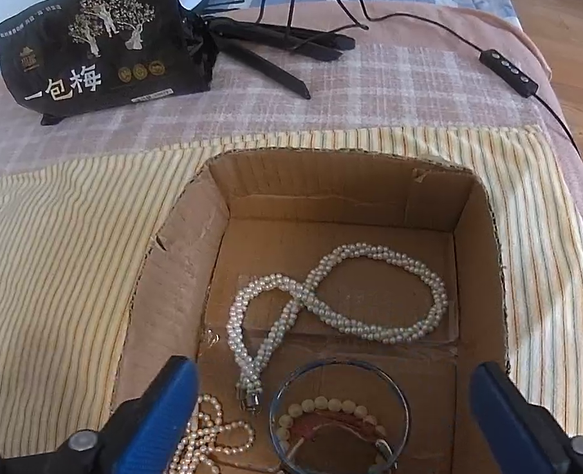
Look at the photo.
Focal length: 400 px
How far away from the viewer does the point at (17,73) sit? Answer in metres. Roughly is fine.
0.33
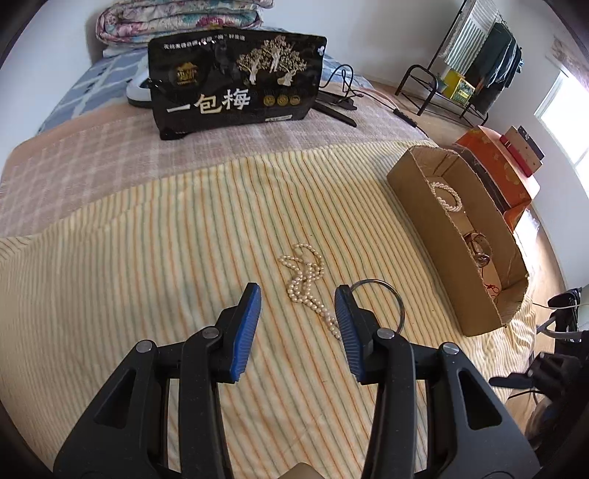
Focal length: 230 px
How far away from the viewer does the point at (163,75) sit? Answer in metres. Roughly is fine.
0.18
